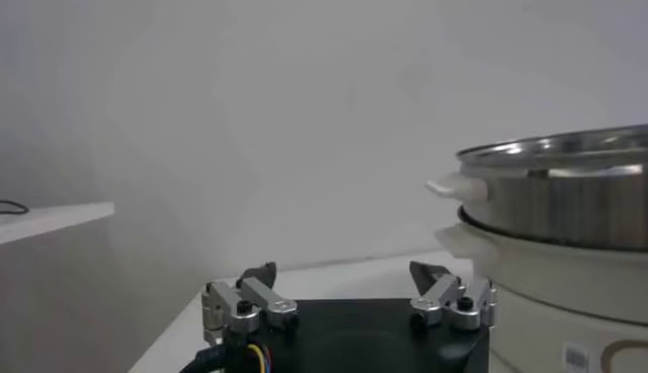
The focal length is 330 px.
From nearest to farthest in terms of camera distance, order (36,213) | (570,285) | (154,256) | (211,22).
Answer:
(570,285)
(36,213)
(211,22)
(154,256)

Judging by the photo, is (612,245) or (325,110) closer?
(612,245)

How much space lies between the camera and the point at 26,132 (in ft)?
2.205

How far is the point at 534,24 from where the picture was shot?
64.2cm

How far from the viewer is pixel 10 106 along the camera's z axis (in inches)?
26.18

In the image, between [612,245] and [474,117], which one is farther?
[474,117]

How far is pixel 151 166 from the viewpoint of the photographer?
2.241 ft

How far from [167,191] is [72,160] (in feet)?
0.671

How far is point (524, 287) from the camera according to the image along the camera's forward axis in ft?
0.960

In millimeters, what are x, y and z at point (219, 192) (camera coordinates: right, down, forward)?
(-225, 5, 691)

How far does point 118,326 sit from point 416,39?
2.894 ft

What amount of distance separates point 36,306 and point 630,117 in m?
1.321

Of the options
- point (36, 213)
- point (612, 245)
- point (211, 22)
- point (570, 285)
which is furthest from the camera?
point (211, 22)

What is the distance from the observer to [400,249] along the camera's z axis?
0.707m

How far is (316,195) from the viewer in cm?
69.2

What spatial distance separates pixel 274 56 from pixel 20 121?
0.534 m

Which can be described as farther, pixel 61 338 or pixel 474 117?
pixel 61 338

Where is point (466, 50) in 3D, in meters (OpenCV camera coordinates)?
(0.273, -0.274, 0.650)

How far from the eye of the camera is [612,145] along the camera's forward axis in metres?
0.429

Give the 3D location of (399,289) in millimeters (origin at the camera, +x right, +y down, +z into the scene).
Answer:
(120, 166, 553)

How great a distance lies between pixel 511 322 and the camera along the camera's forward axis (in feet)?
1.021

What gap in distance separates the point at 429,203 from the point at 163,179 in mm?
556

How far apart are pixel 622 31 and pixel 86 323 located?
4.162 feet
